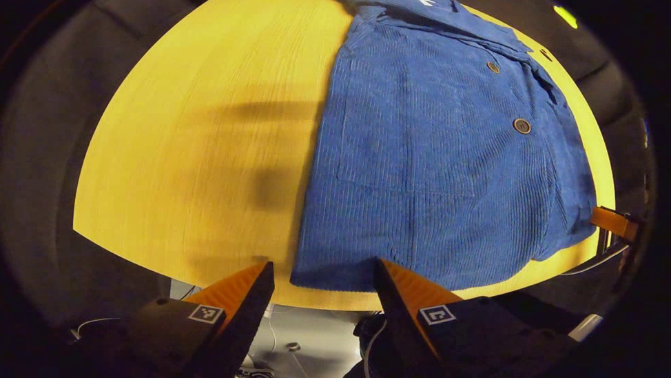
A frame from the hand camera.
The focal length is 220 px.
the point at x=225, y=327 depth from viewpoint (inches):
2.6
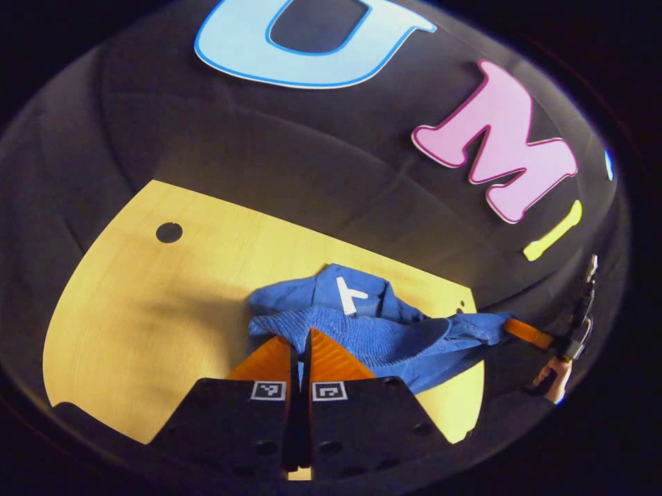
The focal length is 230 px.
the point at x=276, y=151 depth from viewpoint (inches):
13.3
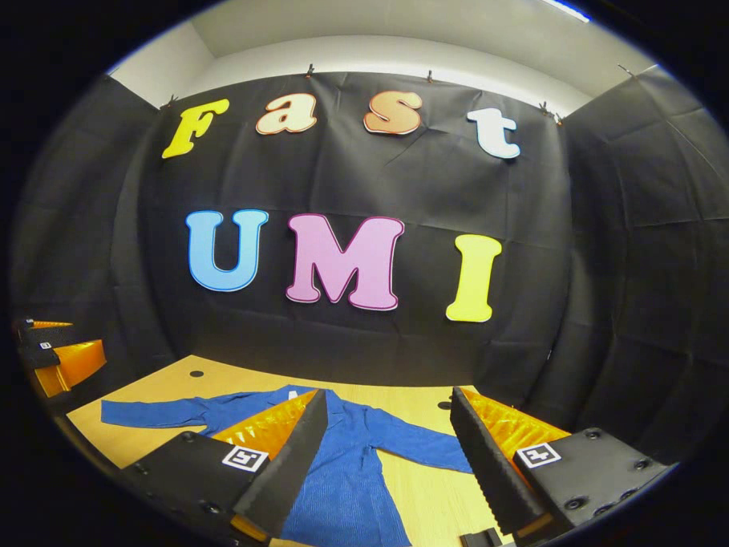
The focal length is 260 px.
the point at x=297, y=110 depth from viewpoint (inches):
30.2
